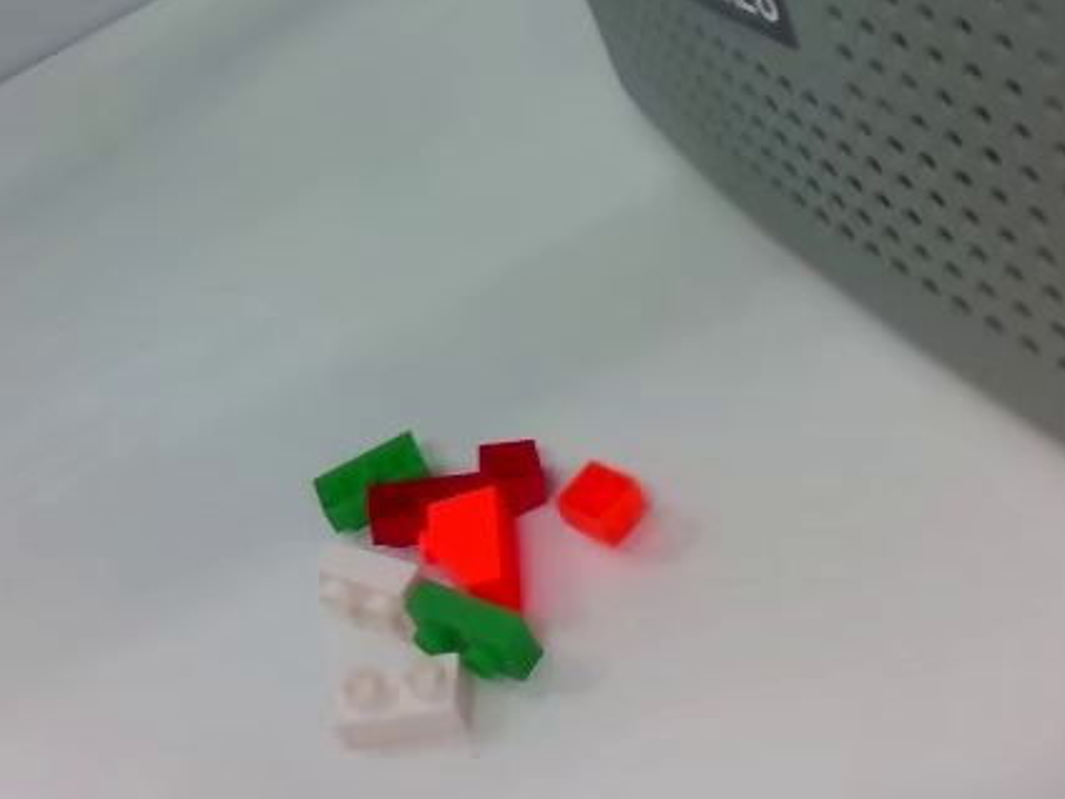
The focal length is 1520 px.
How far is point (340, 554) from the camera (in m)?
0.41
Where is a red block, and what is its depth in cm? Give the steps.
Pixel: (601, 503)
Opposite edges: (577, 478), (630, 531)
Size in pixels = √((630 - 577)² + (531 - 478)²) = 75 px
Actual size ≈ 1.8 cm
Distance = focal length × actual size / size in pixels = 1520 × 1.8 / 75 = 36.5 cm
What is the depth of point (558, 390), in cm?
43.5
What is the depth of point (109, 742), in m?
0.40
